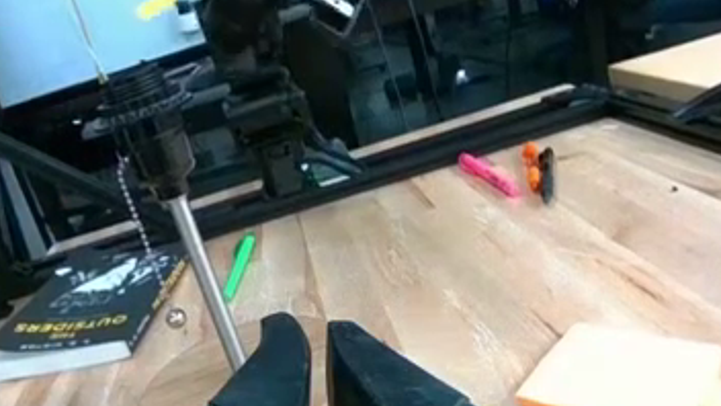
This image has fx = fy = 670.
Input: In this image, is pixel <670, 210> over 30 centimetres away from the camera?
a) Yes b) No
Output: a)
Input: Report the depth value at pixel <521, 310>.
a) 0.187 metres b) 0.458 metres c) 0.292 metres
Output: b)
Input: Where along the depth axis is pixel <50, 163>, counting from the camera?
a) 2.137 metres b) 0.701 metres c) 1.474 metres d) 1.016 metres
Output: b)
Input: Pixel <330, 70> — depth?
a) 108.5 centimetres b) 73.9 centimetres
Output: a)
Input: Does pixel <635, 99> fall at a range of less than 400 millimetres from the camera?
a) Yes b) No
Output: b)
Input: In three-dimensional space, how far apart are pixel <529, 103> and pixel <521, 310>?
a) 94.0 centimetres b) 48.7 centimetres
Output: b)
